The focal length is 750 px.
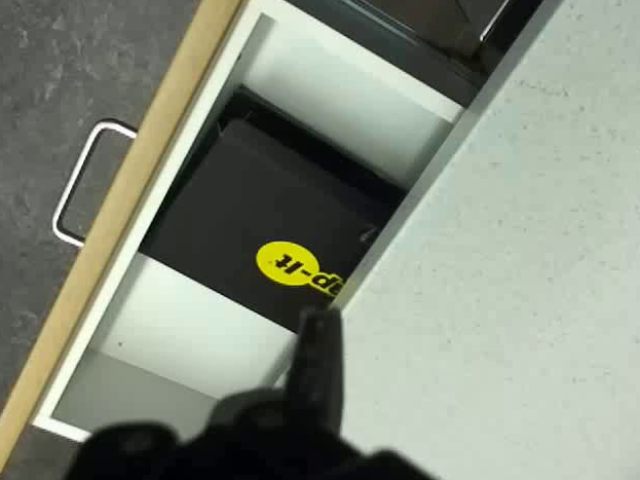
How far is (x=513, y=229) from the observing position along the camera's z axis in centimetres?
44.4

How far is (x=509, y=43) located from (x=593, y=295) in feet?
0.544

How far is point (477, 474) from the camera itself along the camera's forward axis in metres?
0.546

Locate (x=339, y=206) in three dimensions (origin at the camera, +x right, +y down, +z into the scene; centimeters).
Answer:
(1.5, -2.4, 54.0)

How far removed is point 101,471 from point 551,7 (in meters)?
0.361

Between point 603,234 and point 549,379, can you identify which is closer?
point 603,234

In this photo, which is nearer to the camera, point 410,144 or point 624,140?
point 624,140

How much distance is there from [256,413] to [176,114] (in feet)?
1.205

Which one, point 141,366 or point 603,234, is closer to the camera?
point 603,234

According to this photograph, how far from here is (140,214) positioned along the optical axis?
50.4 cm

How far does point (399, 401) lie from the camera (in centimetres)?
51.2

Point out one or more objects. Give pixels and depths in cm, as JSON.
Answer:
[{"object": "yellow label", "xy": [285, 264], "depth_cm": 59.0}]

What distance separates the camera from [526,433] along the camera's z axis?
1.721 ft

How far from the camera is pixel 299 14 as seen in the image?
447 millimetres

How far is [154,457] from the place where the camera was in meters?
0.108

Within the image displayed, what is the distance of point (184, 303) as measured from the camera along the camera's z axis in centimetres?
65.5

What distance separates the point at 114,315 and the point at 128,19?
2.475ft

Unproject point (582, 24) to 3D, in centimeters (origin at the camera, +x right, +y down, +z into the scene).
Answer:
(13.9, -11.4, 38.7)
